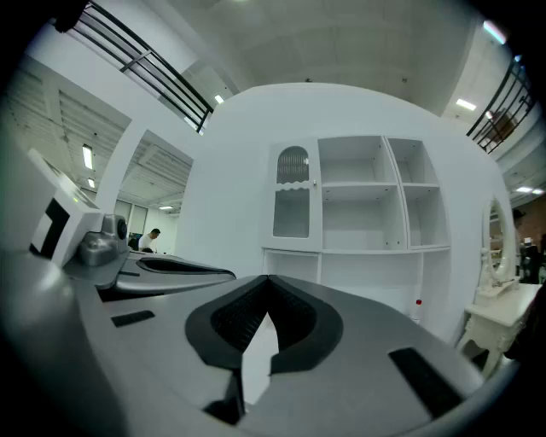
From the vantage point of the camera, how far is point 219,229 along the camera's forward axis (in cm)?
108.9

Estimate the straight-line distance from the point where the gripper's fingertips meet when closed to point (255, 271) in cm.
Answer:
85.5

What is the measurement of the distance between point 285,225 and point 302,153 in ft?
1.383

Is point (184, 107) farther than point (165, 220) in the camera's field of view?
No

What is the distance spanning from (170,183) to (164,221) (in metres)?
3.203

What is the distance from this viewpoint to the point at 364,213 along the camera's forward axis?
703mm

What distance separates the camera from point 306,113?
105.6 cm

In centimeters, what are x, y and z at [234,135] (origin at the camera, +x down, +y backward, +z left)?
(-94.4, -136.2, 42.6)

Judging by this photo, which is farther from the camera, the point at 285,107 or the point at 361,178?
the point at 285,107

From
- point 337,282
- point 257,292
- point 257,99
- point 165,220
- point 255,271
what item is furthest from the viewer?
point 165,220

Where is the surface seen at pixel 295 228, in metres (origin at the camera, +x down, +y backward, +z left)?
(0.064, -0.611, -0.122)

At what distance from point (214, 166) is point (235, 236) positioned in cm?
87.4

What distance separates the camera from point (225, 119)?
157.7cm

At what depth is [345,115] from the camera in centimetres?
90.3

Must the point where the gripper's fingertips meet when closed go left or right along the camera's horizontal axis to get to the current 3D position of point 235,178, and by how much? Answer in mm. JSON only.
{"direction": "left", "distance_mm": 321}

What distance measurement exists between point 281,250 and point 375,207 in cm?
64.9

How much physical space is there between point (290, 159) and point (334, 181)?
1.183 feet

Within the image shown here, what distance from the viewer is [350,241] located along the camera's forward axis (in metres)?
0.704

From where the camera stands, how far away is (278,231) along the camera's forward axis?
638mm

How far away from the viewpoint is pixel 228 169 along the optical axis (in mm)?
1231

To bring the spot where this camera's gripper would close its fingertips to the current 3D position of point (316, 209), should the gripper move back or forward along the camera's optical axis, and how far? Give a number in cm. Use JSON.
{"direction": "forward", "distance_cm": 47.9}

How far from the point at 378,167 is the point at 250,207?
3.109 feet

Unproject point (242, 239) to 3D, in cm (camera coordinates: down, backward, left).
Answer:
(18.9, -97.7, 21.2)

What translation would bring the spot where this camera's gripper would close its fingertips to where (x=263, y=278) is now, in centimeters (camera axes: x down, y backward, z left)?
(-0.1, 0.8, -0.1)

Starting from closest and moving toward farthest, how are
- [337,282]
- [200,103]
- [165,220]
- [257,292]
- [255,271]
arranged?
[257,292], [337,282], [255,271], [200,103], [165,220]

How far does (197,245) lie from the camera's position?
1.162 m

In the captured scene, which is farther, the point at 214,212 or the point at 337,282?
the point at 214,212
